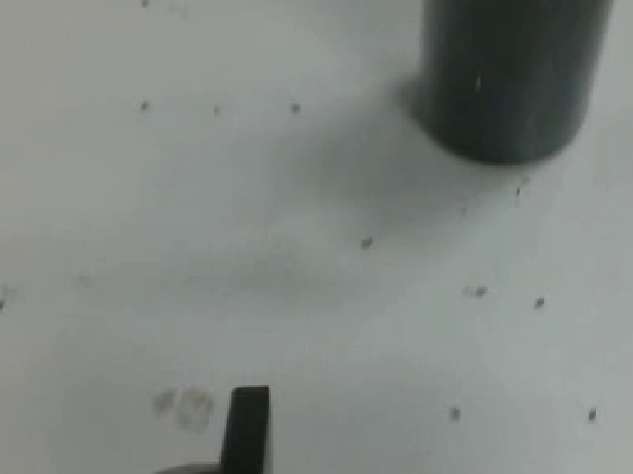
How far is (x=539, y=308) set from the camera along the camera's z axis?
347 mm

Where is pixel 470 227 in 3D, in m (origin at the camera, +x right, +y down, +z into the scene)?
(0.056, -0.003, 0.367)

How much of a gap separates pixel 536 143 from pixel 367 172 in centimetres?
6.3

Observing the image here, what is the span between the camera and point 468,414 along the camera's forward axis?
1.073 feet

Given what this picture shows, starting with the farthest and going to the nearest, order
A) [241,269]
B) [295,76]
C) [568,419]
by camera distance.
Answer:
[295,76]
[241,269]
[568,419]

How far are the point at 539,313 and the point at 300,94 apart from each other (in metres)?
0.133

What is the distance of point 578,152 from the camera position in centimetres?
38.2

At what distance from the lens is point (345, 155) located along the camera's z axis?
1.278 ft

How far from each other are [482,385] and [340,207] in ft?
0.284

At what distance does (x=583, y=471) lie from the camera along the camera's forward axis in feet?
1.032

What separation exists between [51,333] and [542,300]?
170 mm

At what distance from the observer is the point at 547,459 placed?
31.7 cm

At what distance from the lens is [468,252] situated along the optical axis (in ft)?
1.184

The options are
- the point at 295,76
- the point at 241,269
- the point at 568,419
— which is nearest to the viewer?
the point at 568,419

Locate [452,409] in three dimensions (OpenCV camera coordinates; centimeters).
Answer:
(4.4, 5.6, 32.9)

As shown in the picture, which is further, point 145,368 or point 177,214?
point 177,214

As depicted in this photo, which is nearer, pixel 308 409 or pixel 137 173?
pixel 308 409

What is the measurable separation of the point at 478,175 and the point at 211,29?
135mm

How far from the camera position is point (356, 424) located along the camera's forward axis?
1.076ft

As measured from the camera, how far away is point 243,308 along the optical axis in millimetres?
355

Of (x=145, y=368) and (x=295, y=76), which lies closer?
(x=145, y=368)

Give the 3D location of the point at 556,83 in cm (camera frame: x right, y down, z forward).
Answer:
(8.2, -5.3, 34.7)

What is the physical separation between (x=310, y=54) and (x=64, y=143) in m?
0.106
